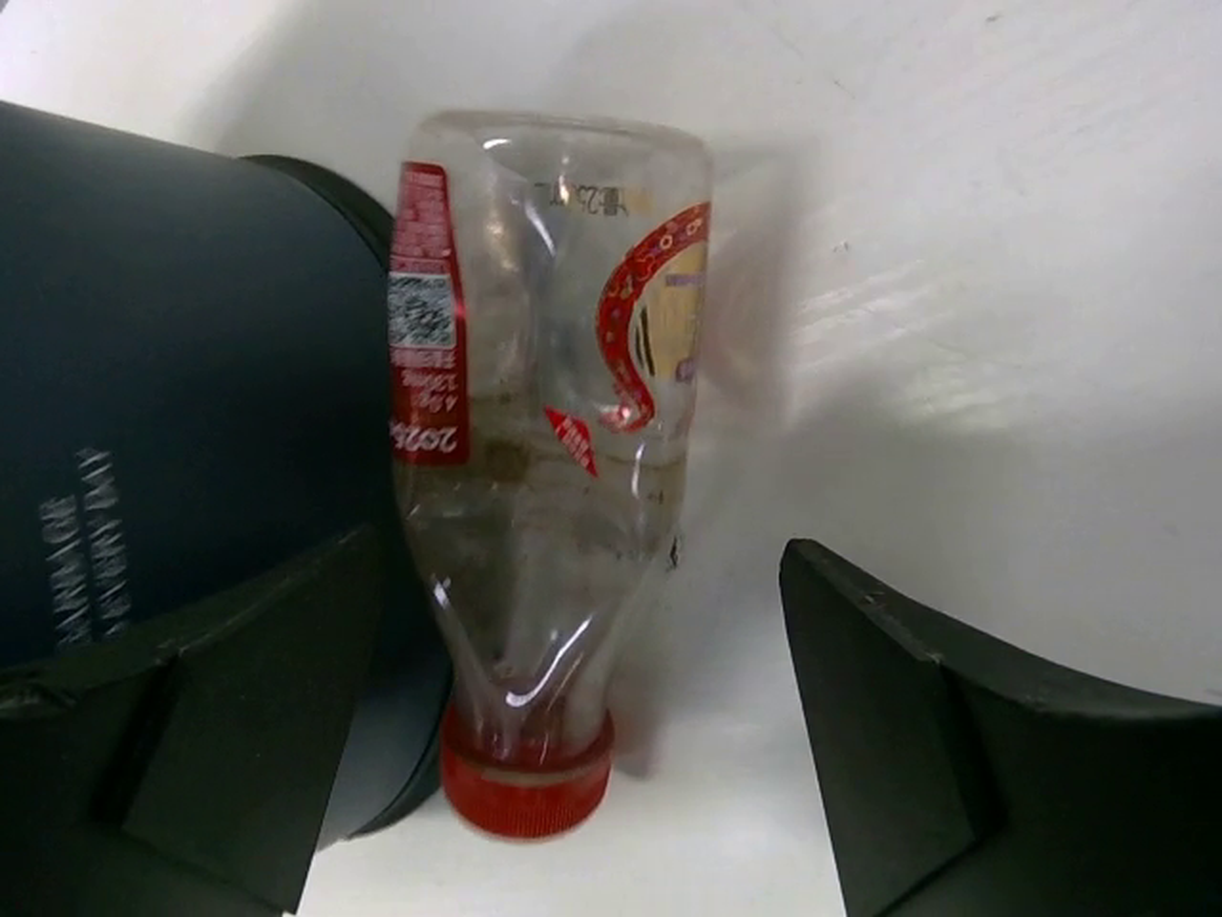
(1) Determine the length of the red-capped bottle. In mm, please. No need to be exact. Return JSON.
Solution: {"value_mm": 144}
(2) Planning a pinch grasp: is the red-capped bottle narrower than the 90 mm finger gap? Return JSON.
Solution: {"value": true}
(3) Could you tell me how far apart the red-capped bottle at (535, 440) and the bin at (174, 384) really are? In mm, please. No need to be exact. Return JSON.
Solution: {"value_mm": 68}
